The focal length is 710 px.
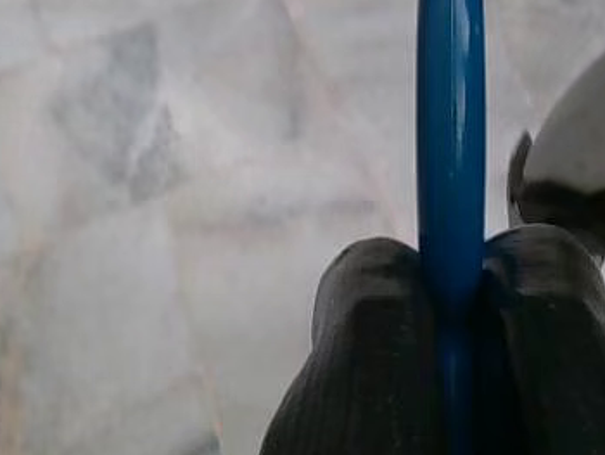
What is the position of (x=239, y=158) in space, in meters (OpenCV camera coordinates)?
(-0.077, -0.087, 0.907)

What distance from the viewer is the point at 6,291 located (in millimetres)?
875

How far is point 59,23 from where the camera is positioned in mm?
990

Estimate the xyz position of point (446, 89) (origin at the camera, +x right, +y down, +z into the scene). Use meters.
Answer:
(0.018, -0.017, 0.085)

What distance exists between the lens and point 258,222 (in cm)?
87.8

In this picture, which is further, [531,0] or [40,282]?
[531,0]

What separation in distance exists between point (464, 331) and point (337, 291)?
1.7 centimetres

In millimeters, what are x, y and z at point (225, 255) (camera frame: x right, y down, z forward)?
(-90, 33, 867)

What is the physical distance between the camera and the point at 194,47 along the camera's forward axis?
96.4 cm

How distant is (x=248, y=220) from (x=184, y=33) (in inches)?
11.15

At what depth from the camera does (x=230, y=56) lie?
3.139ft

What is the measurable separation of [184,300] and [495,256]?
78.9 centimetres

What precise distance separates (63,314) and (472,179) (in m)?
0.834

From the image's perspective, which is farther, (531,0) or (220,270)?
(531,0)

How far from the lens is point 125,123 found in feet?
3.065

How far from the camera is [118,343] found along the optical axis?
840 mm

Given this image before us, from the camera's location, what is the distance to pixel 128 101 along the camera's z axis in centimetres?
94.4

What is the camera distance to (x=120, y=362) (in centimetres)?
83.3

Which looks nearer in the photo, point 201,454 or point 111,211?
point 201,454

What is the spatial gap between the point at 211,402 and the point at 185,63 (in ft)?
1.447

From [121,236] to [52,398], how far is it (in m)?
0.199
